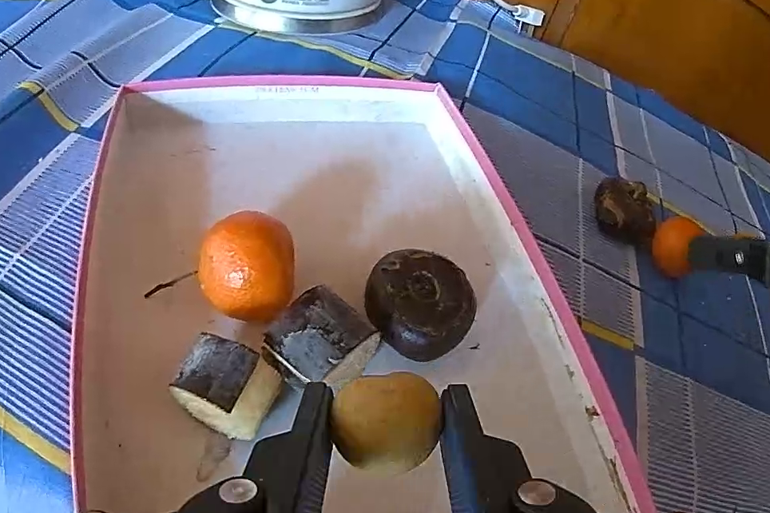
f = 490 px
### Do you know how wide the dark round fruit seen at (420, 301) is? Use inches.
1.8

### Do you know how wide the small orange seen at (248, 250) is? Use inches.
1.4

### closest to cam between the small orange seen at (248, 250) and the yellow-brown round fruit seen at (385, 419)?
yellow-brown round fruit

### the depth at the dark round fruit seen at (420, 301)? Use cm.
18.7

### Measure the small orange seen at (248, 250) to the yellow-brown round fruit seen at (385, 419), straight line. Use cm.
8.7

